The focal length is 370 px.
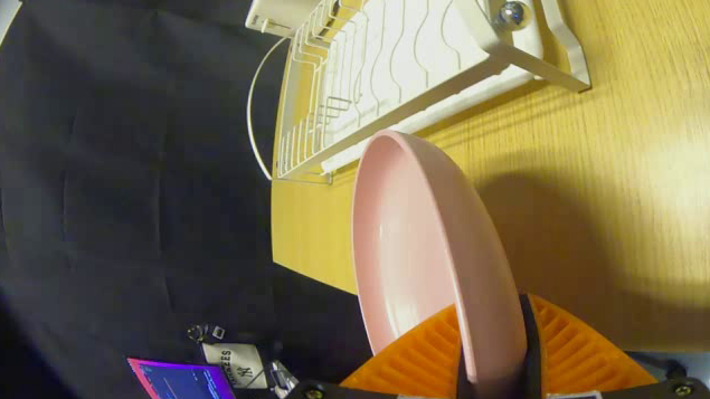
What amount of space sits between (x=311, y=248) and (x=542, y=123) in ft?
1.514

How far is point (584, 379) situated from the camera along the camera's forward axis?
74 millimetres

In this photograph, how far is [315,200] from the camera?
0.589m

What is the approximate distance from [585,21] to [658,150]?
115 mm

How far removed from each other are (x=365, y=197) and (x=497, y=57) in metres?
0.153

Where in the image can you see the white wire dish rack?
(417, 37)

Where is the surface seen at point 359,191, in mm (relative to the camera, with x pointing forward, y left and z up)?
(267, -3, 6)

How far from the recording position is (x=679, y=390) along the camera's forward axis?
49 mm

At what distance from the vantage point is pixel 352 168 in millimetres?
466

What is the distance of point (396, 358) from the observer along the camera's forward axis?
106 millimetres

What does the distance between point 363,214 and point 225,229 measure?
3.383 feet

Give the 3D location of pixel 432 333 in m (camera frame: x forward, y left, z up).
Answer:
(0.118, -0.023, -0.053)

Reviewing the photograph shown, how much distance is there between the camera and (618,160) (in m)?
0.164

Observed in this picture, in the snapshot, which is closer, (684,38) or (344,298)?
(684,38)

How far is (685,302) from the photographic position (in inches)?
4.96

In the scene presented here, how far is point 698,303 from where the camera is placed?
120mm

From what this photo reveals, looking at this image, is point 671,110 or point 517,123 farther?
point 517,123

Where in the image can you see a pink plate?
(427,262)

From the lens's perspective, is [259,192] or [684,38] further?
[259,192]
